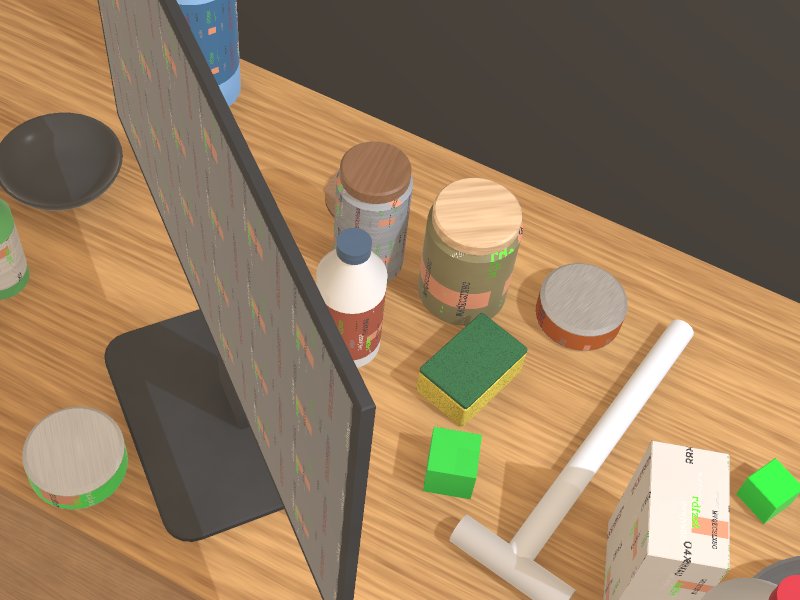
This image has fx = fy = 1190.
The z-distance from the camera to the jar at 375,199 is 106 centimetres.
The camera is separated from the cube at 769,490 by 104 centimetres.
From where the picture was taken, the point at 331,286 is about 103 centimetres away.
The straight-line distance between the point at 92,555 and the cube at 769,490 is 99 centimetres.
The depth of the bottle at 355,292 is 103 centimetres.
